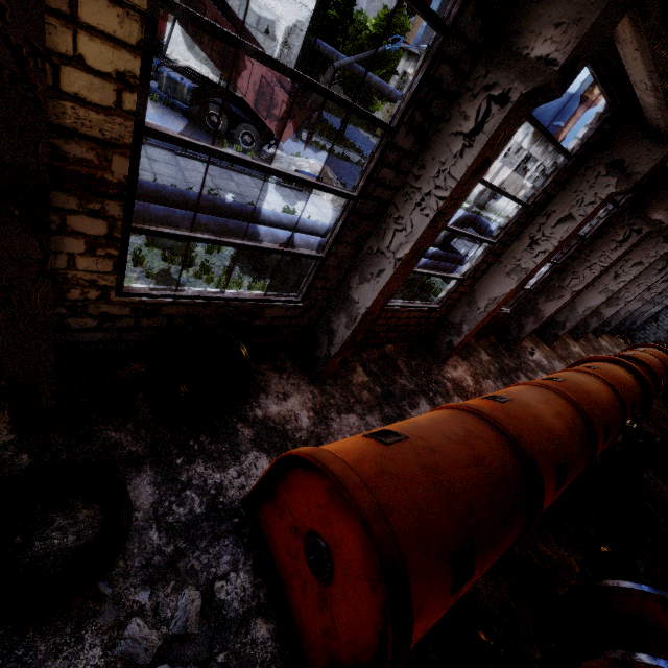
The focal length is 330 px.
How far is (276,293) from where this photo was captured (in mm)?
5941

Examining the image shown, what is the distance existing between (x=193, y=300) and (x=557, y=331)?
1606cm

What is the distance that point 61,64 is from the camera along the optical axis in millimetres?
2543

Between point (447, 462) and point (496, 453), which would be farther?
point (496, 453)

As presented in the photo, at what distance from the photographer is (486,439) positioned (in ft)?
14.7

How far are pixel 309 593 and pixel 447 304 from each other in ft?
23.8

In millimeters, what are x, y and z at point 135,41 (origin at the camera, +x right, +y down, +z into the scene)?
(-1569, -2310, 2635)

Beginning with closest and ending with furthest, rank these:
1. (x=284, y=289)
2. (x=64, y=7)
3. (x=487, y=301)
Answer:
(x=64, y=7) < (x=487, y=301) < (x=284, y=289)

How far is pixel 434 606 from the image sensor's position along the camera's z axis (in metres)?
3.01

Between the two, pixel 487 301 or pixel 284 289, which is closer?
pixel 487 301

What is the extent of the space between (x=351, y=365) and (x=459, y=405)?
2952 millimetres

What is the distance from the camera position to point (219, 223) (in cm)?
778

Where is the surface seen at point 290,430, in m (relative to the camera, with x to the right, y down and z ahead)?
(-0.75, 1.67, 5.77)

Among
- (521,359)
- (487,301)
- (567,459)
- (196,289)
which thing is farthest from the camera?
(521,359)

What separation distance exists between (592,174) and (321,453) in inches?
311

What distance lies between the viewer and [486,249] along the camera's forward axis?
26.0 ft

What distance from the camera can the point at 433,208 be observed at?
4.66 meters

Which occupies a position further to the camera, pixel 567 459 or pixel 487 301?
pixel 487 301

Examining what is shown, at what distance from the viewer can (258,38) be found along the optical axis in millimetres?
21828

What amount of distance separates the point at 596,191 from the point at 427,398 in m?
5.66

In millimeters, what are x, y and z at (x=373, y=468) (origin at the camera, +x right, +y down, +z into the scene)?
(392, 1344, 3348)

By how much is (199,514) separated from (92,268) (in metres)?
3.30

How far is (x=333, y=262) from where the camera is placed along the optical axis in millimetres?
5629
